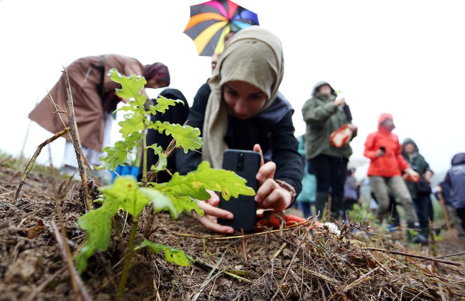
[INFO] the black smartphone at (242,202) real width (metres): 0.072
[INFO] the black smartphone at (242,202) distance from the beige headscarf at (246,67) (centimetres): 36.6
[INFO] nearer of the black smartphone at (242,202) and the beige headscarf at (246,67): black smartphone
